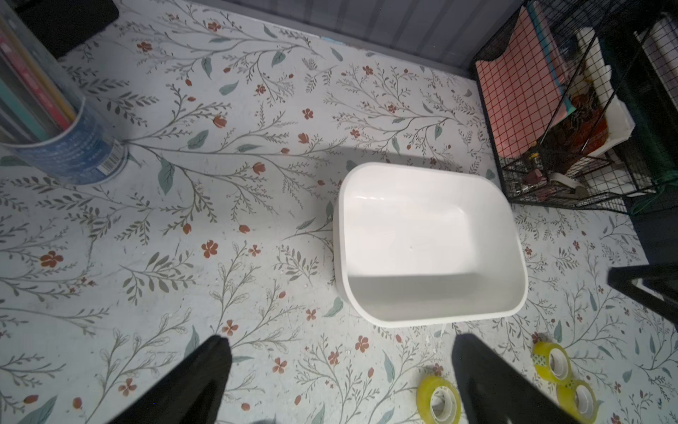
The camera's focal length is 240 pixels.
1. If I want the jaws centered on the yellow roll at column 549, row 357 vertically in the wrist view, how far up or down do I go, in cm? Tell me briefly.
Roughly 24.8 cm down.
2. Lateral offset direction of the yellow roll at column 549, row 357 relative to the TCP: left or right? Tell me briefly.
right
